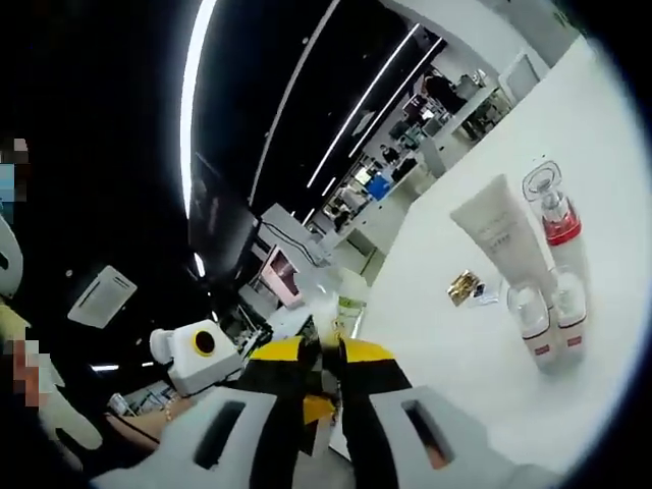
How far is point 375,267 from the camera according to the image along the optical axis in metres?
3.509

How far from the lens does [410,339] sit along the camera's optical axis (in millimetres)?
370

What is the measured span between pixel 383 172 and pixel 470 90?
7.316ft

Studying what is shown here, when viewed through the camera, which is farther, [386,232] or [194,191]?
[386,232]

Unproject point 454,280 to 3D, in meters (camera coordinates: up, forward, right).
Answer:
(-0.072, 0.379, 0.269)

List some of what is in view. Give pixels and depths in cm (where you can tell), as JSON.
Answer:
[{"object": "small gold sachet", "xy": [467, 287], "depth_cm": 32.3}, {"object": "white tube", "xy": [501, 236], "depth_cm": 13.0}, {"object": "red band", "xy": [564, 235]}]

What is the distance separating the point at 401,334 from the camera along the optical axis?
40.6cm

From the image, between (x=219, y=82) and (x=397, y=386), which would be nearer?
(x=397, y=386)

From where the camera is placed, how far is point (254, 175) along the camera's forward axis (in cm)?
366.2

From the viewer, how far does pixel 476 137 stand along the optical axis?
236.0 centimetres

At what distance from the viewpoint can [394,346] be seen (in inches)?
15.51

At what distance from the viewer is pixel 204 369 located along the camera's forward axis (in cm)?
15.5

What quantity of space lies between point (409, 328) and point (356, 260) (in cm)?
358.3

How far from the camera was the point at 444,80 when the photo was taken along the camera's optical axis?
2.669 m

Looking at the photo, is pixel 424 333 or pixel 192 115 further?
pixel 192 115

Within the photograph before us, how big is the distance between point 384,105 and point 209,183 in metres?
5.668

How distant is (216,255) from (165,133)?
5.873 ft

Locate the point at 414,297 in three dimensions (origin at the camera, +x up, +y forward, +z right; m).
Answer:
(-0.127, 0.477, 0.218)
